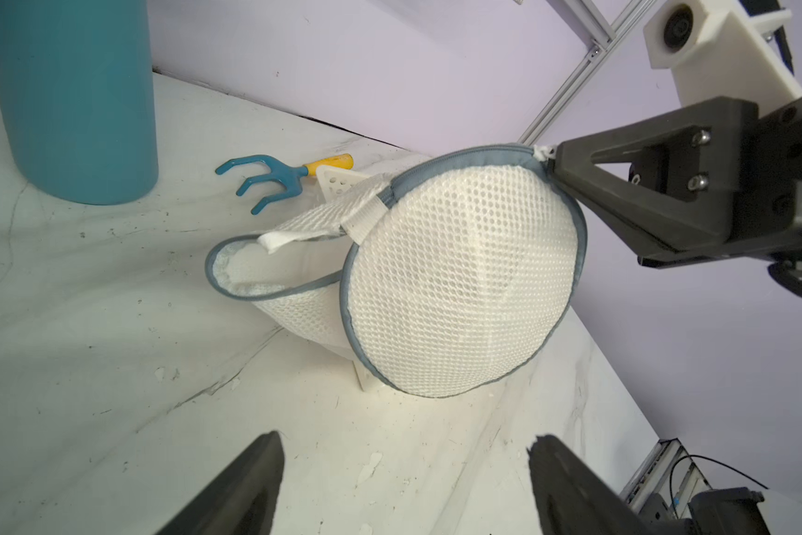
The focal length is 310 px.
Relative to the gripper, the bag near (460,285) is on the right.
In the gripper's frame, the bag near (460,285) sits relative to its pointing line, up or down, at 0.005 m up.
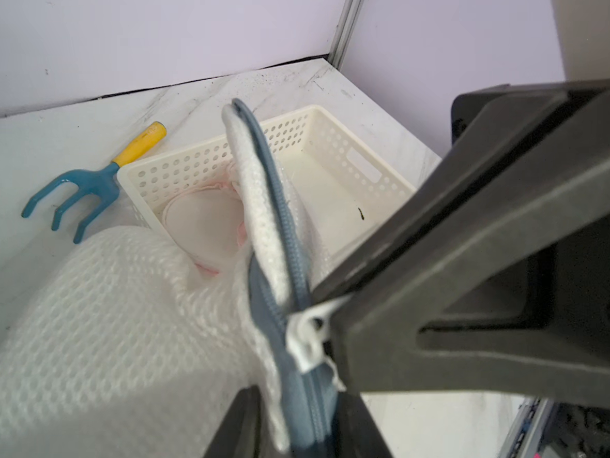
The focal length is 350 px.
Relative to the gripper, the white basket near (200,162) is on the left.
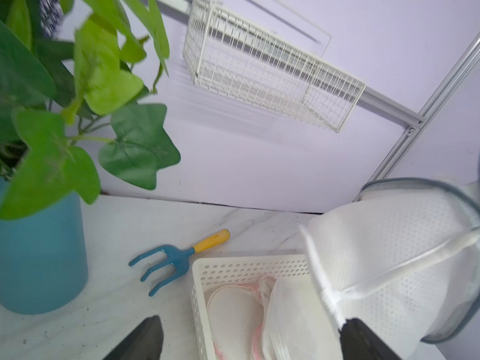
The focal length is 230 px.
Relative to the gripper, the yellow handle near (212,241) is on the left.
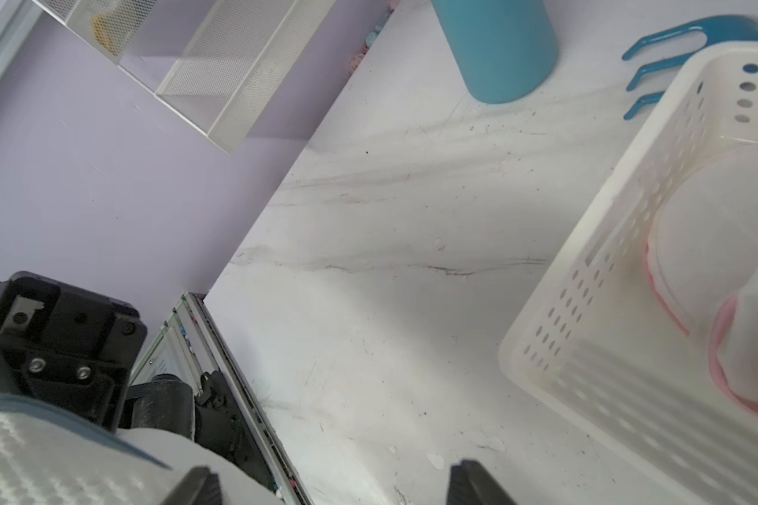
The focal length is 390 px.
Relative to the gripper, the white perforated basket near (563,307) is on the right.
